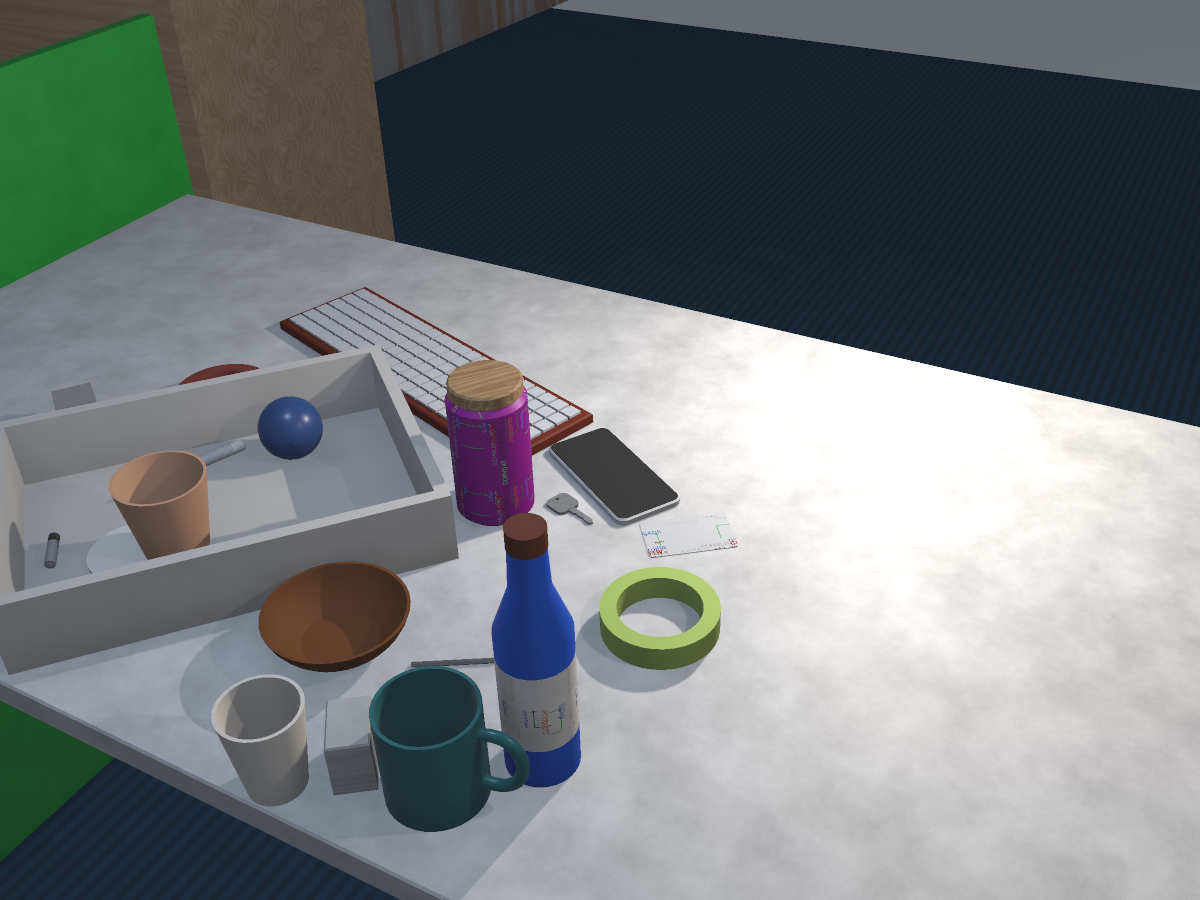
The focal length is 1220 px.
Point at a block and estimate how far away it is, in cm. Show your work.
Pixel: (350, 746)
Edge pixels: (344, 698), (354, 792)
Span in the image = sqrt((354 - 344)^2 + (792 - 698)^2) = 95 px
Real span: about 7.0 cm
Distance from the camera = focal length * real span / span in the image = 1220 * 7.0 / 95 = 89.9 cm
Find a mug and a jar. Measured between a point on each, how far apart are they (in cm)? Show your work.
Mug: pixel (444, 769), depth: about 86.9 cm
Jar: pixel (490, 441), depth: about 113.6 cm
Offset across the image: about 23.5 cm
Depth offset = 113.6 - 86.9 = 26.7 cm
Straight-line distance = sqrt(offset across the image^2 + depth offset^2) = sqrt(23.5^2 + 26.7^2) = 35.6 cm
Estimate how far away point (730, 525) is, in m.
1.192
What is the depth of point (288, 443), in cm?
125.9
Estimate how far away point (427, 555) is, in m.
1.146
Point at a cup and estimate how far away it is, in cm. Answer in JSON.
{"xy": [169, 517], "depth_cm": 111.1}
